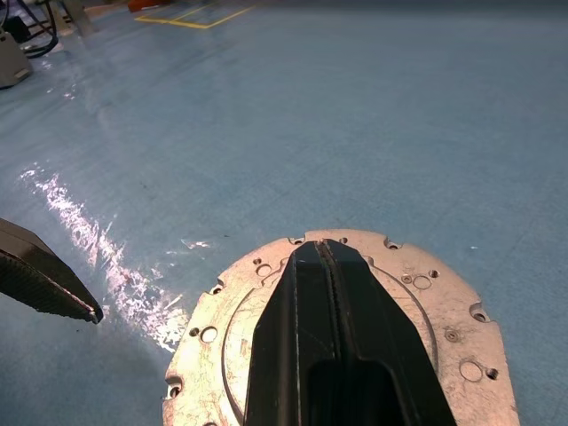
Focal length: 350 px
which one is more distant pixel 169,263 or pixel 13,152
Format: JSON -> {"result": "pixel 13,152"}
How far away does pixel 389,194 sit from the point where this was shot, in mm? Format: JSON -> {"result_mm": 200}
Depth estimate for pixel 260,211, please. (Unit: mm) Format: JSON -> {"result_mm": 212}
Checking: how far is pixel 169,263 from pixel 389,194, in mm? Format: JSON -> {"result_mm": 130}
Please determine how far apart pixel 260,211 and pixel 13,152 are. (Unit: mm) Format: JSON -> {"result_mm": 325}
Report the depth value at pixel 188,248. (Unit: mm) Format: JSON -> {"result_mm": 201}
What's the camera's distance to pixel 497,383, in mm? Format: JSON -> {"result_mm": 85}
